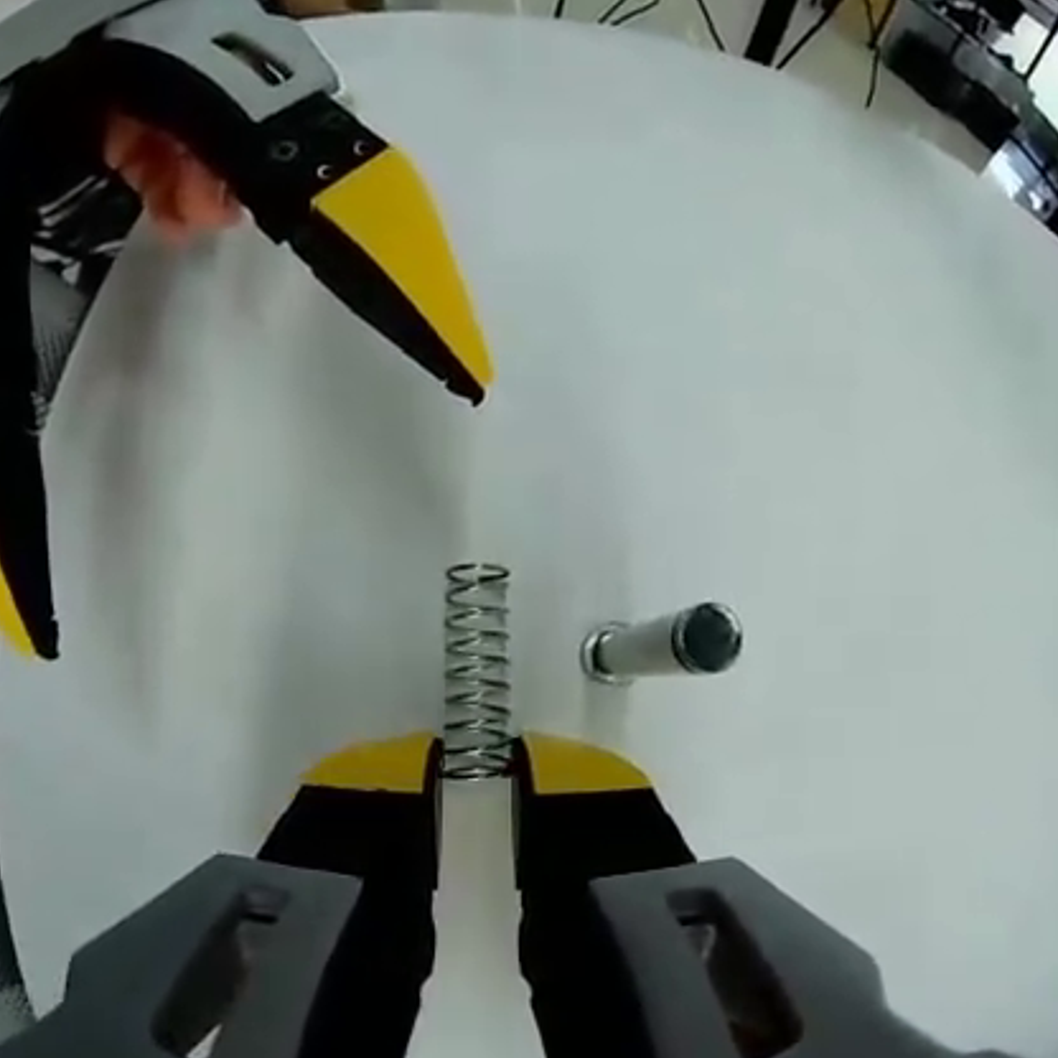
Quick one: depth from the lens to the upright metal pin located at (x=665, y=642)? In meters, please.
I'd estimate 0.085 meters.
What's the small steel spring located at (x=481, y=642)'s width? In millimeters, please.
Approximately 16 millimeters.
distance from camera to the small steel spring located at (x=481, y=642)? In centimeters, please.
Close to 12.9 centimeters.
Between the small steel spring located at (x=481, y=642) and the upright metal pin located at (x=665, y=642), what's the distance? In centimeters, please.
About 5.4 centimeters, straight-line.
